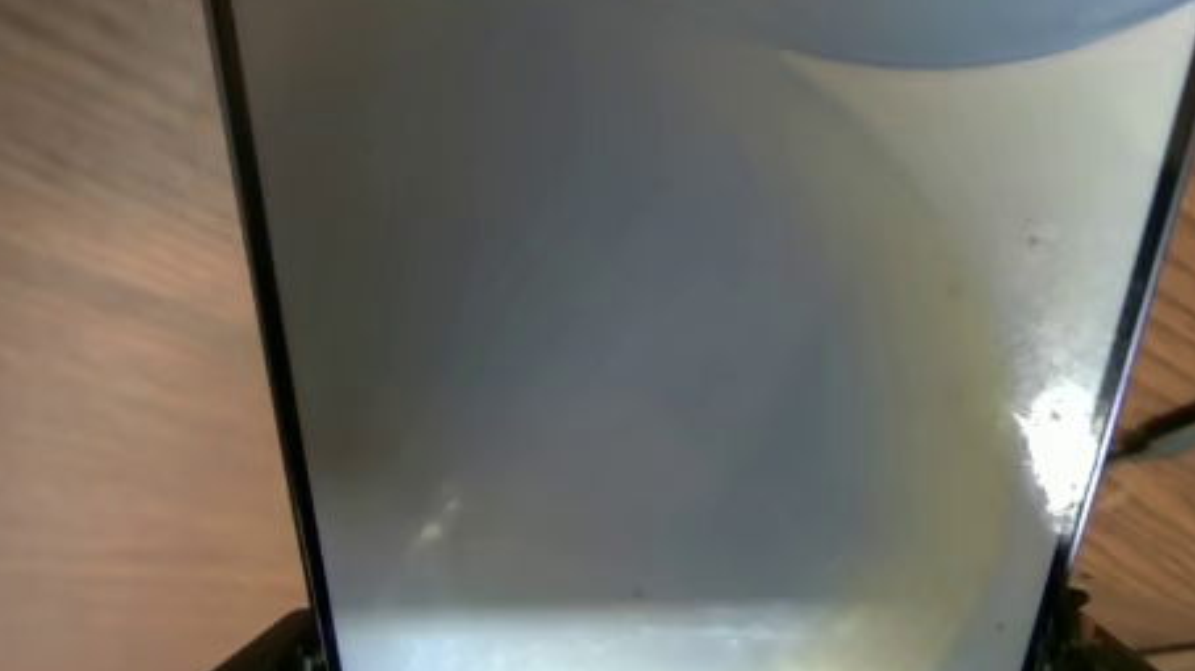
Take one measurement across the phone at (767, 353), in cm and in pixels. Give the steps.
True size: about 7.3 cm
Opposite edges: (267, 353), (1130, 353)
Size in pixels = 1130 - 267 = 863 px
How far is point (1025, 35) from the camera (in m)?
0.060
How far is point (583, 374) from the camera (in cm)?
7.2
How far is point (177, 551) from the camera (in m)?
0.216
